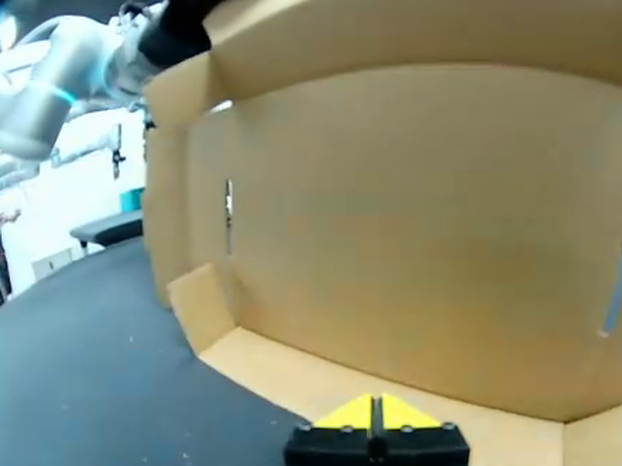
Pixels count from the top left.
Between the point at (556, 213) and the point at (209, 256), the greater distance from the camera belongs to the point at (209, 256).
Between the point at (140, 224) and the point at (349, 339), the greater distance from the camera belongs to the point at (140, 224).
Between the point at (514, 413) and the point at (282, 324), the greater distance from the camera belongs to the point at (282, 324).
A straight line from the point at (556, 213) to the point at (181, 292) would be 18.6 centimetres long.
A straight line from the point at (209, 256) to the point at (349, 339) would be 10.9 centimetres long.
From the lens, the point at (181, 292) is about 16.4 centimetres away.
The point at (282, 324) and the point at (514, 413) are 12.7 centimetres apart.
